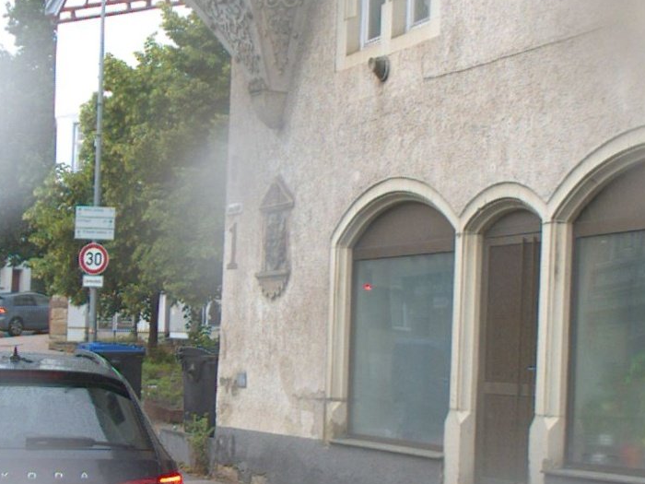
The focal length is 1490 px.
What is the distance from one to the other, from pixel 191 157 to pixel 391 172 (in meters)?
14.2

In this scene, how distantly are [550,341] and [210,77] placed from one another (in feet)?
56.8

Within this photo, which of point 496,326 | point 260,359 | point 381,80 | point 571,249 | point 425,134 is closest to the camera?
point 571,249

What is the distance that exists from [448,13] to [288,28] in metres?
2.88

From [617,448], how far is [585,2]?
310 cm

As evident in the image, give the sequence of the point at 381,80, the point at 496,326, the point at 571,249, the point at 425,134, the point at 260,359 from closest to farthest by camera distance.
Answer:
the point at 571,249 < the point at 496,326 < the point at 425,134 < the point at 381,80 < the point at 260,359

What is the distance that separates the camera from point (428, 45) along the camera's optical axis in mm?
13125

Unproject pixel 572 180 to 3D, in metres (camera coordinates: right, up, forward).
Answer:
(1.84, 0.43, 11.12)

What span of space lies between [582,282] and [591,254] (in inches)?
9.2

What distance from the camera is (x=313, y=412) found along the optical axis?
14674 millimetres

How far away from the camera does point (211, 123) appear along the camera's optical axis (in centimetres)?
2702

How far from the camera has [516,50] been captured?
39.1 ft

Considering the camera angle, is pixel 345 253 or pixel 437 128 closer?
pixel 437 128

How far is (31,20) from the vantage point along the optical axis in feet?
226

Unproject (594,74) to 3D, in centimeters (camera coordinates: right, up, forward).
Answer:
(195, 114, 1090)

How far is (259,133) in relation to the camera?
16356mm

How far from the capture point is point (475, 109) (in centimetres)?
1229

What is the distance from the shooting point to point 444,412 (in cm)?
1319

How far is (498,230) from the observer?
12.2 m

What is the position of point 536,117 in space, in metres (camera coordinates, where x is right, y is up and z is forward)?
(1.64, 0.90, 11.58)

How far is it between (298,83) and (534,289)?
468cm

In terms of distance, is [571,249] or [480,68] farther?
[480,68]

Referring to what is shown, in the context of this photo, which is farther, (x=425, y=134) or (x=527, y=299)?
(x=425, y=134)
